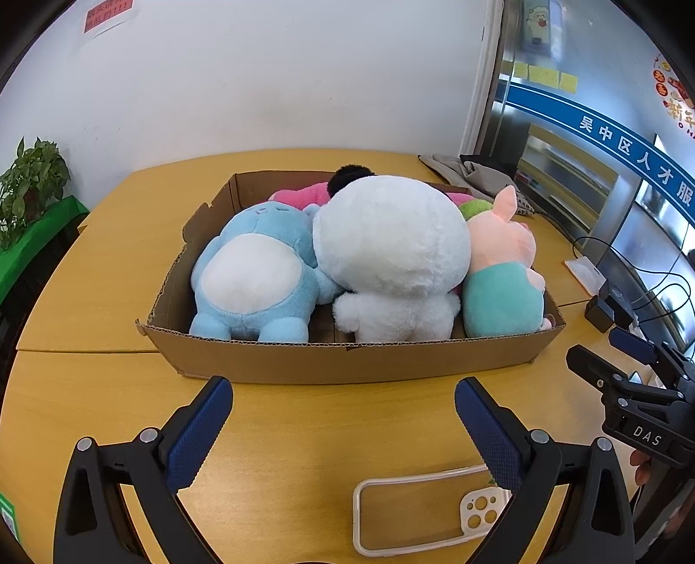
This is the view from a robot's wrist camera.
Let me know the depth of the bear at (256, 269). Answer: roughly 8.9 inches
At what distance from the camera does the phone case at (418, 514) appear? Answer: roughly 6.3 inches
What's the camera's distance to the cardboard box at (348, 361)? Answer: roughly 8.3 inches
Length of the straight line joining the pig at (501, 278) and the phone case at (418, 514)? Answer: roughly 9.5 inches
Does the spot at pixel (469, 130) or the pig at (501, 278) sit farther from the camera? Answer: the spot at pixel (469, 130)
Depth of the spot at pixel (417, 414) from the viewer? Answer: roughly 9.3 inches
Work out which of the spot at pixel (396, 152) and the spot at pixel (285, 307) is closer to the camera. Answer: the spot at pixel (285, 307)
Give the 3D distance separating the bear at (256, 269) and the cardboard box at (348, 361). Answer: roughly 4.4 inches
